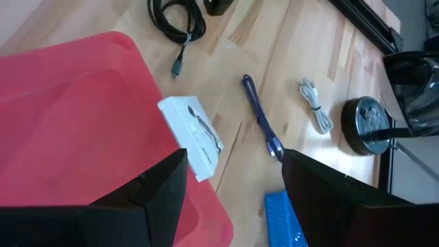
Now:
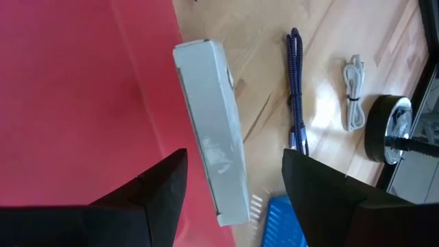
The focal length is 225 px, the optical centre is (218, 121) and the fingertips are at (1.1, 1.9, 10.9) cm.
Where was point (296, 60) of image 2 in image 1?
[253, 93]
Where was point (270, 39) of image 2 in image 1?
[231, 85]
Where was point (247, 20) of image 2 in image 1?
[212, 79]
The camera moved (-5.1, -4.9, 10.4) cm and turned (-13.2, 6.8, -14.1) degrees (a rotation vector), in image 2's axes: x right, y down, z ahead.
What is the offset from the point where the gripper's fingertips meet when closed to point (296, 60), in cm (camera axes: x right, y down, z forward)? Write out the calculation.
In image 1: (253, 93)
Lens distortion: small
Corrected for the turn = (253, 93) rotated by (13.2, -6.8, 14.1) degrees = (240, 46)
Parallax in x = 240 - 296 = -56 px
Pixels from centre = 240 - 218 = 22 px
Depth = (focal length * move right - pixels from centre * move ahead) / parallax = (225 * (-5.1) - 22 * 10.4) / (-56) = (-1147.5 - 228.8) / (-56) = -1376.3 / (-56) = 24.6 cm
Right of the camera = (x - centre x) * depth / focal length = (296 - 218) * 24.6 / 225 = 8.5 cm
Down from the camera = (y - centre y) * depth / focal length = (60 - 121) * 24.6 / 225 = -6.7 cm
From the fingertips = (right, down, depth) - fingertips = (8.5, -6.7, 24.6) - (1.1, 1.9, 10.9) = (7.4, -8.6, 13.7) cm
Between the fingers? no
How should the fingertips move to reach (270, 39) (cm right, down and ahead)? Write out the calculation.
In image 1: (231, 85)
Lens distortion: small
Corrected for the turn = (231, 85) rotated by (13.2, -6.8, 14.1) degrees = (220, 31)
Parallax in x = 220 - 270 = -50 px
Pixels from centre = 220 - 218 = 2 px
Depth = (focal length * move right - pixels from centre * move ahead) / parallax = (225 * (-5.1) - 2 * 10.4) / (-50) = (-1147.5 - 20.8) / (-50) = -1168.3 / (-50) = 23.4 cm
Right of the camera = (x - centre x) * depth / focal length = (270 - 218) * 23.4 / 225 = 5.4 cm
Down from the camera = (y - centre y) * depth / focal length = (39 - 121) * 23.4 / 225 = -8.5 cm
From the fingertips = (right, down, depth) - fingertips = (5.4, -8.5, 23.4) - (1.1, 1.9, 10.9) = (4.3, -10.4, 12.5) cm
Between the fingers? no
